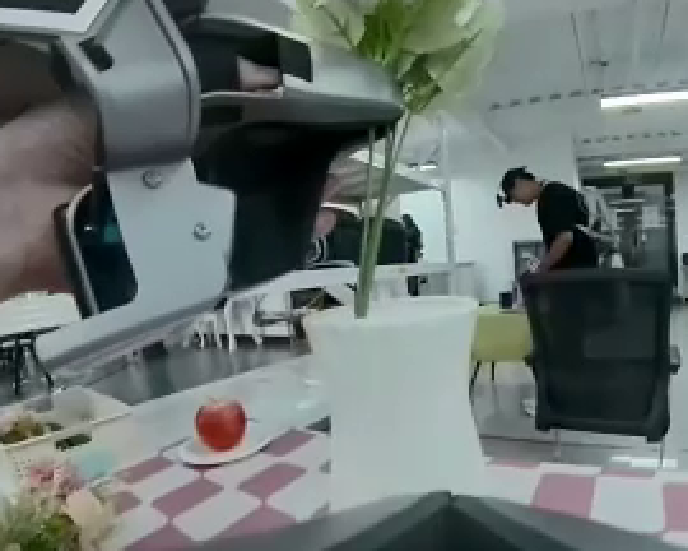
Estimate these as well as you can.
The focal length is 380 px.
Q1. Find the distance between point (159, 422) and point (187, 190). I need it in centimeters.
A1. 110.2 cm.

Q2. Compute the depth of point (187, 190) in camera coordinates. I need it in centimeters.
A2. 12.9 cm.

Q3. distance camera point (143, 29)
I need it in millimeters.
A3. 110 mm.

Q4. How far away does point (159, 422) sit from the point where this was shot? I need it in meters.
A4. 1.031 m.

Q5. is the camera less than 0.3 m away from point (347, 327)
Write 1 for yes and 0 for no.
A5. 1

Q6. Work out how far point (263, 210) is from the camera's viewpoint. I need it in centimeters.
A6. 18.1 cm.

